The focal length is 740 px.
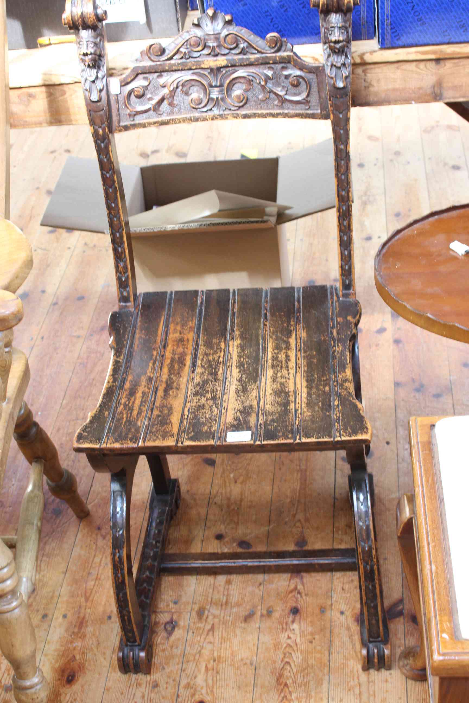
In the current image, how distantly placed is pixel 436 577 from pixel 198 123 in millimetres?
2884

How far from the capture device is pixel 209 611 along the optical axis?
1522mm

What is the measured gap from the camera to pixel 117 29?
164cm

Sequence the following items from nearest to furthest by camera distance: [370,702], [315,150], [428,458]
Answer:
[428,458] < [370,702] < [315,150]

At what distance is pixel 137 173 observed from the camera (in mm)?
2033

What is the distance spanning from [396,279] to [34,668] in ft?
2.81

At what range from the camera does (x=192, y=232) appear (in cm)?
183

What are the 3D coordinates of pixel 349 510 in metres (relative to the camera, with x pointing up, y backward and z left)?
(-0.36, -1.69, -0.26)

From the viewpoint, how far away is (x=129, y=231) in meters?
1.59

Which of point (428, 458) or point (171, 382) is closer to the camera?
point (428, 458)

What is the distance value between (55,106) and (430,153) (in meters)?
1.82

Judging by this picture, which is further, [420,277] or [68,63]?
[68,63]

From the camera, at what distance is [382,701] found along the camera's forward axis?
1.33 m

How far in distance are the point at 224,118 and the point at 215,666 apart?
1.06 meters

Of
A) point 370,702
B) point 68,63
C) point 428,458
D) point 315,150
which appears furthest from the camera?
point 315,150

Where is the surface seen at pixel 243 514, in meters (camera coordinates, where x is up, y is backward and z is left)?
(-0.38, -1.72, -0.02)

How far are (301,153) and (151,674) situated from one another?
1.35 m

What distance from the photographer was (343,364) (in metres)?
1.33

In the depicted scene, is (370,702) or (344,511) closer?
(370,702)

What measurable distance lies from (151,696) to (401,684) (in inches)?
18.3

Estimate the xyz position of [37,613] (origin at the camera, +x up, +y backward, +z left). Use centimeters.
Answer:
(-55, -155, 41)

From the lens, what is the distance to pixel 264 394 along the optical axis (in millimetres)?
1290

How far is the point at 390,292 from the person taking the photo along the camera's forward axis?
3.83ft
